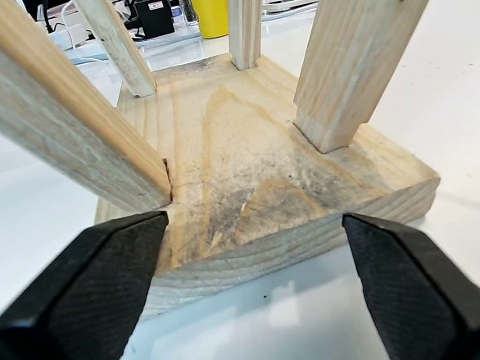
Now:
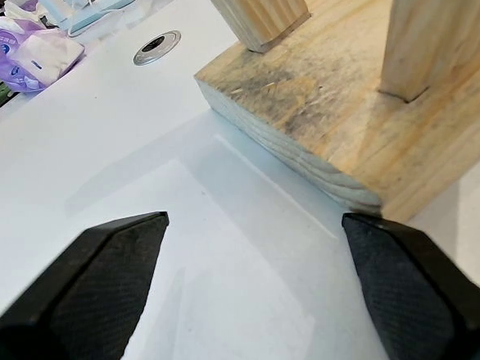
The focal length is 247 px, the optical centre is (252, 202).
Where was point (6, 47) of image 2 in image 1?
out of view
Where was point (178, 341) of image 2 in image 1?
out of view
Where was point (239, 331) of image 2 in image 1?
out of view
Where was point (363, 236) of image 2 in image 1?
on the gripper
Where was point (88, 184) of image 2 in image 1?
out of view
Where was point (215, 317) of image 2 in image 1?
out of view
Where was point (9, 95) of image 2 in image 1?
out of view
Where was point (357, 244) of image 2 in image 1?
on the gripper
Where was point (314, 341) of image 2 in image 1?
out of view
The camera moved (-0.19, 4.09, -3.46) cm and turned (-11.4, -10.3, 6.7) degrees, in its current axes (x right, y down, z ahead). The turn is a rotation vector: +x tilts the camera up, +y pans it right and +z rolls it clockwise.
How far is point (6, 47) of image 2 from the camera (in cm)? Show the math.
In image 1: out of view, so can't triangulate
Depth by eye ≈ 34.3 cm
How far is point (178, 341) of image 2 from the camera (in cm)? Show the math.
In image 1: out of view, so can't triangulate
Depth by eye ≈ 9.7 cm
